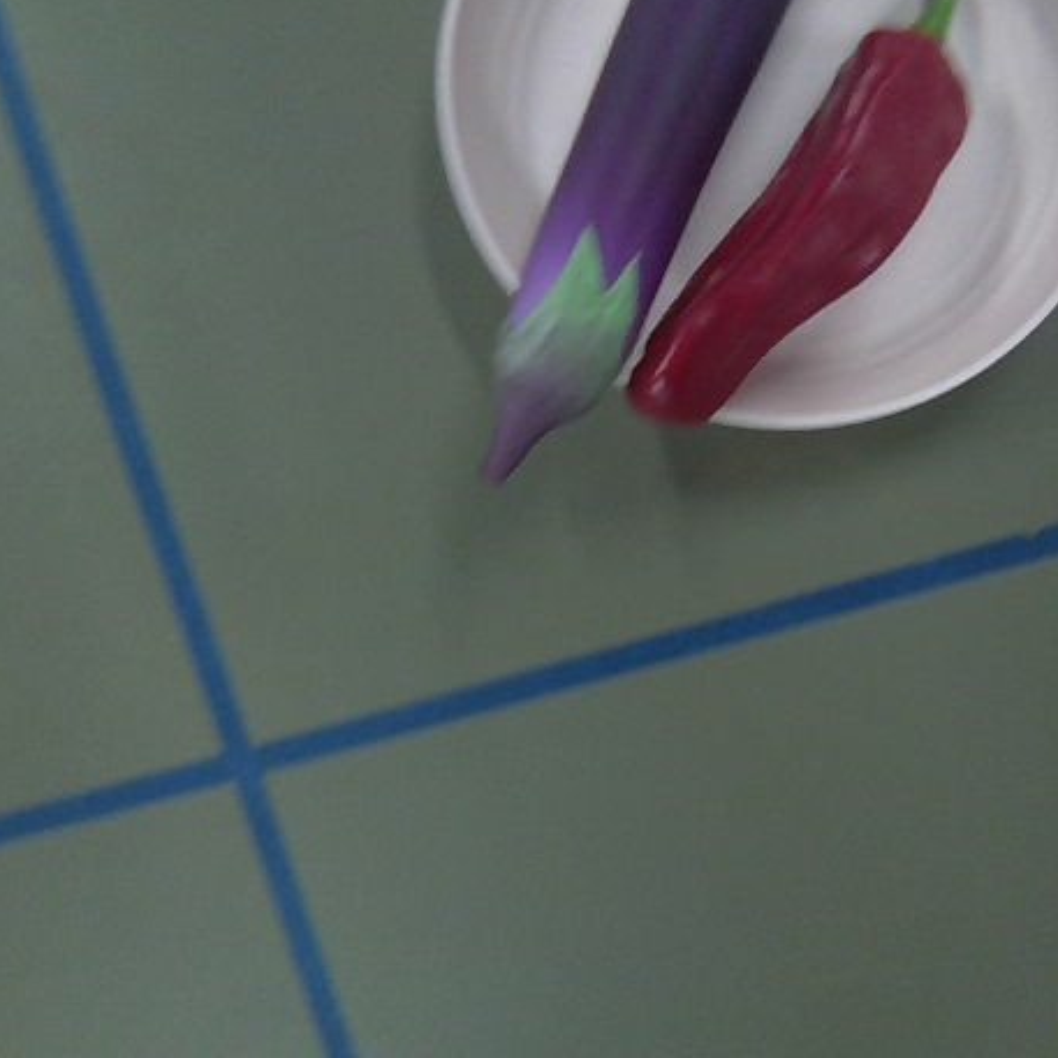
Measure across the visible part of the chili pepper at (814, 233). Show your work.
True size ≈ 12.8 cm
Opposite edges: (681, 420), (944, 53)
Apparent size = √((944 - 681)² + (420 - 53)²) = 452 px
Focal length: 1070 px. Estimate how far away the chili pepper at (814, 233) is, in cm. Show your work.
Distance = focal length · true size / apparent size = 1070 · 12.8 / 452 = 30.3 cm
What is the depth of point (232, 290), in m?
0.35
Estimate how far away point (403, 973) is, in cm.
35.9
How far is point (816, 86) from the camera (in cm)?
33.4
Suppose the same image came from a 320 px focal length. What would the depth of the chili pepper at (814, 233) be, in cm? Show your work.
Distance = focal length · true size / apparent size = 320 · 12.8 / 452 = 9.1 cm
